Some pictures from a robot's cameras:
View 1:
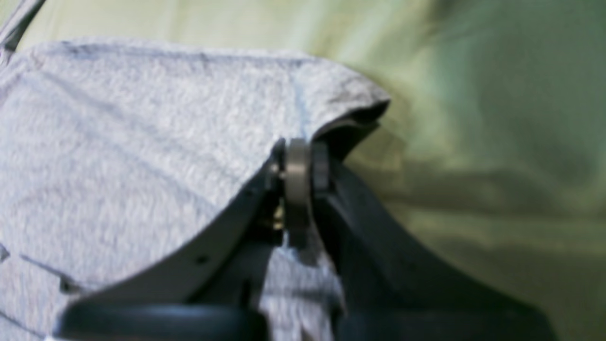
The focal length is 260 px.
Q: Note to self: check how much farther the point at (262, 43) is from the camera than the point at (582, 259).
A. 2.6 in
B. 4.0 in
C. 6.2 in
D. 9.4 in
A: A
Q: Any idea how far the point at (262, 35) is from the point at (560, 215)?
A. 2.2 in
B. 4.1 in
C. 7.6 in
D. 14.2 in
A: C
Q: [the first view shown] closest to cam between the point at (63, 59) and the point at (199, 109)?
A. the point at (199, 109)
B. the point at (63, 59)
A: A
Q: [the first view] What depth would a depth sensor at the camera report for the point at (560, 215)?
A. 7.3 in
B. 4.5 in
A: B
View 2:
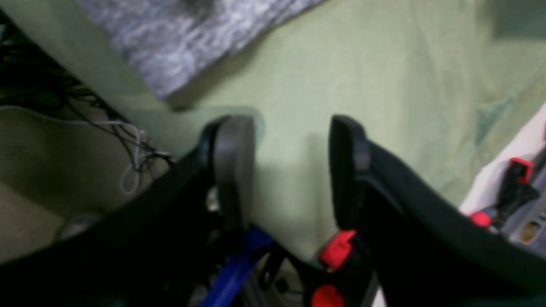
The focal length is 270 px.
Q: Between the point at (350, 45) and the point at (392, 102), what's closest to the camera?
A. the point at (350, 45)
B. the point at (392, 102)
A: A
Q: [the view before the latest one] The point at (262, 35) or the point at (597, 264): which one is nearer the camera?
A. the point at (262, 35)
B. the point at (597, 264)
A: B
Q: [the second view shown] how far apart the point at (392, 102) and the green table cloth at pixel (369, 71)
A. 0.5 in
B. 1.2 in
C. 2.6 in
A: B
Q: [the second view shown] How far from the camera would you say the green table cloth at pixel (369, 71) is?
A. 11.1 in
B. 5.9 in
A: B
